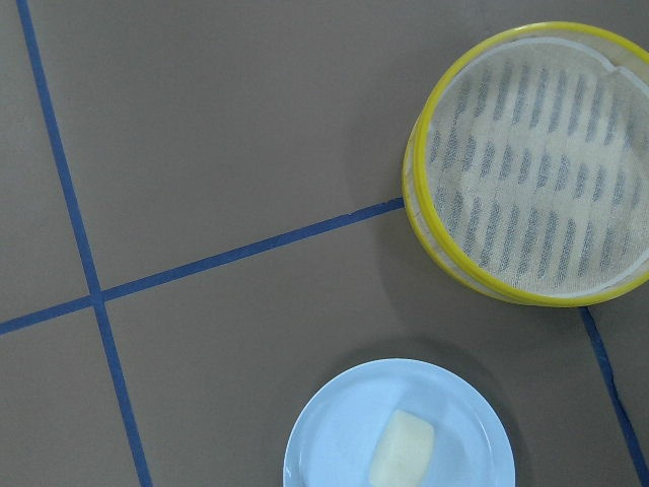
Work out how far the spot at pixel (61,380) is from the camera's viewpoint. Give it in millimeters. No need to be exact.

408 millimeters

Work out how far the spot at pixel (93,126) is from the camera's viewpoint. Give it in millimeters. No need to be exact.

425 millimeters

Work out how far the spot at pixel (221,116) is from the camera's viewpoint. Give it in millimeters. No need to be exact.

424 millimeters

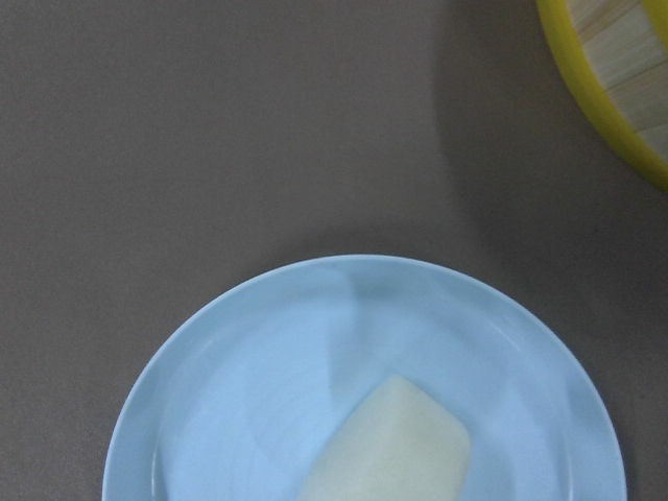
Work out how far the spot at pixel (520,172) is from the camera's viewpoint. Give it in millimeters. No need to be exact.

180 millimeters

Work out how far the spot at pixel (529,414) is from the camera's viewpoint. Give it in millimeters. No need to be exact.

177 millimeters

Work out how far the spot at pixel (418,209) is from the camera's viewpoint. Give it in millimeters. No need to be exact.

181 millimeters

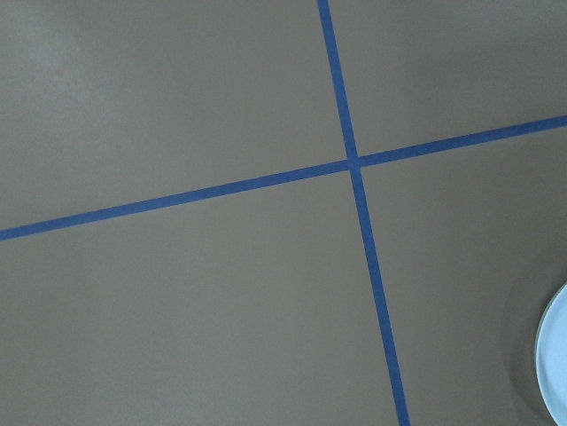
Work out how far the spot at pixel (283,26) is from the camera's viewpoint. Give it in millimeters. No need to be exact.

390 millimeters

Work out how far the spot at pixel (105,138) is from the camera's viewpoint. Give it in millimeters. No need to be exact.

404 millimeters

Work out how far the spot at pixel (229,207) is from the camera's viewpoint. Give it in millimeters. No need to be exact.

392 millimeters

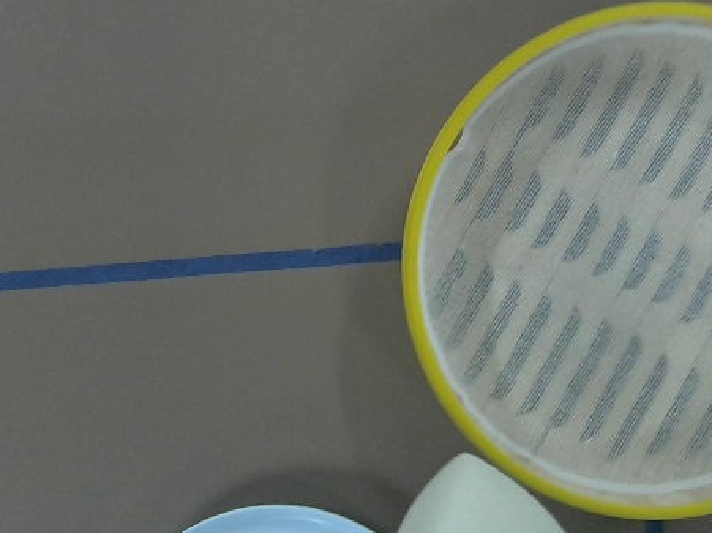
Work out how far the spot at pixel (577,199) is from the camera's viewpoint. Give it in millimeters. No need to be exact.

352 millimeters

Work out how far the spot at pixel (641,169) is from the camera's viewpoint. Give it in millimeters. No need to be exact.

347 millimeters

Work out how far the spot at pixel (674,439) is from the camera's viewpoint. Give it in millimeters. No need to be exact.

345 millimeters

